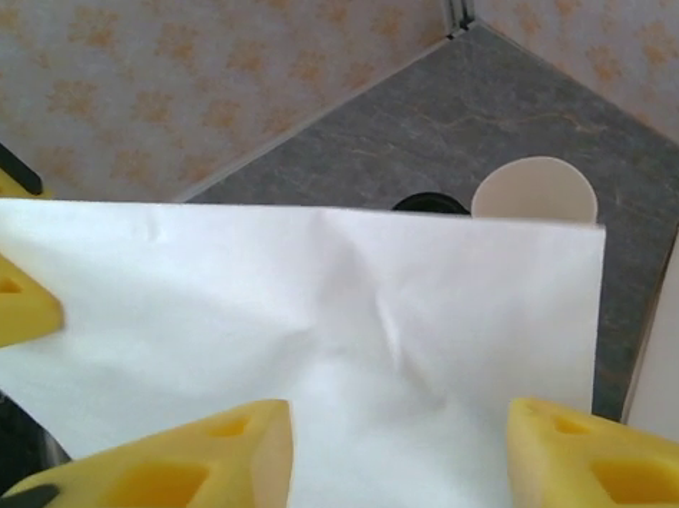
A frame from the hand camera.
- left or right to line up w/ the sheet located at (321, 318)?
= left
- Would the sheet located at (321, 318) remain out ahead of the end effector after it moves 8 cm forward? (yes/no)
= no
